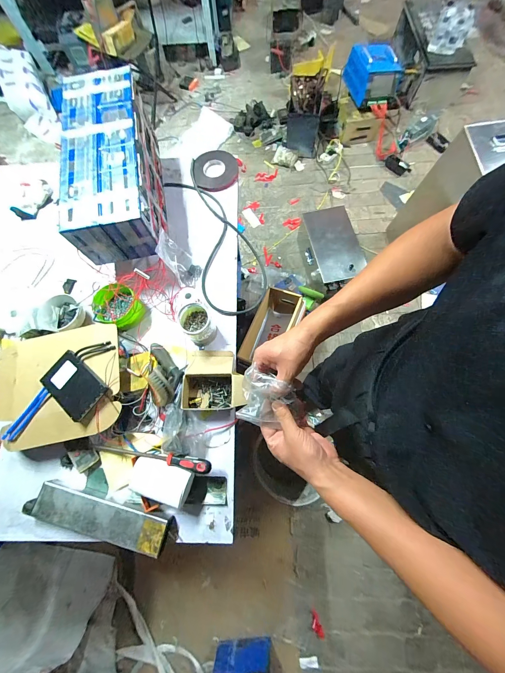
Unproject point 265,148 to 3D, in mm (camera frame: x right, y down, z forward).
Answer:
(98, -1399, 1888)

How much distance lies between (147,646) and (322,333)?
1.594 metres

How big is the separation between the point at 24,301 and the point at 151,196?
0.484 meters

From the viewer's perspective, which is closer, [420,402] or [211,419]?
[420,402]

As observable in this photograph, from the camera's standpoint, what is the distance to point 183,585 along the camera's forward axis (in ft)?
3.831

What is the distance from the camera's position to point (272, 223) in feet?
5.598

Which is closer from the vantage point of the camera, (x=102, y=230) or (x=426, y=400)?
(x=426, y=400)

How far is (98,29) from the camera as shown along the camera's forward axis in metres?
1.691

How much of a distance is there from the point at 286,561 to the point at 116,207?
1.561 m

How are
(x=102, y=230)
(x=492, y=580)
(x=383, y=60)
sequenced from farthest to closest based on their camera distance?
(x=383, y=60)
(x=102, y=230)
(x=492, y=580)

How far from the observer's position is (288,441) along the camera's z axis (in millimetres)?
400

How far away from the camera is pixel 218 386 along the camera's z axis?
68.7cm

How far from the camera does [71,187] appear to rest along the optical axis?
0.637m

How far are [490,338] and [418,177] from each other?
2089 mm

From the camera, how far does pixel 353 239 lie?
1406mm

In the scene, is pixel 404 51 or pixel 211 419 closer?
pixel 211 419

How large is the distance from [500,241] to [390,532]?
0.340 meters

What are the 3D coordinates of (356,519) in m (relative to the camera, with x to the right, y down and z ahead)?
(0.137, 0.241, 0.334)

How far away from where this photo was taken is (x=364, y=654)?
1.084 metres

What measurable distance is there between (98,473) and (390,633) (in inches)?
56.08

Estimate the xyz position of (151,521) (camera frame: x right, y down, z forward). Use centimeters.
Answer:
(-23.4, 42.8, 58.8)

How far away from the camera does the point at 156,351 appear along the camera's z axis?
691 millimetres

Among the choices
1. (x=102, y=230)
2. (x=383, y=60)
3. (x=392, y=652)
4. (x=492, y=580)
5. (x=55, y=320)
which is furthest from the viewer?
(x=383, y=60)
